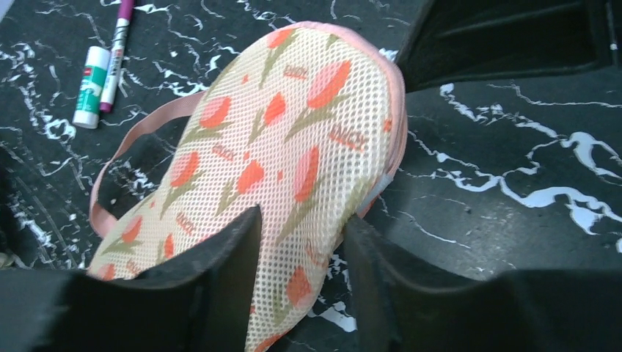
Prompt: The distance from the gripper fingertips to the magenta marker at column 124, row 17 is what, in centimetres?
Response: 31.6 cm

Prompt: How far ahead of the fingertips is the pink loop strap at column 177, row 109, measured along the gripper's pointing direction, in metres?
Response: 0.155 m

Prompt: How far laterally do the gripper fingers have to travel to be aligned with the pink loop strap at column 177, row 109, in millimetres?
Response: 117 mm left

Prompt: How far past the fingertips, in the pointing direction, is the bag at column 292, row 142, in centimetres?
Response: 4.1 cm

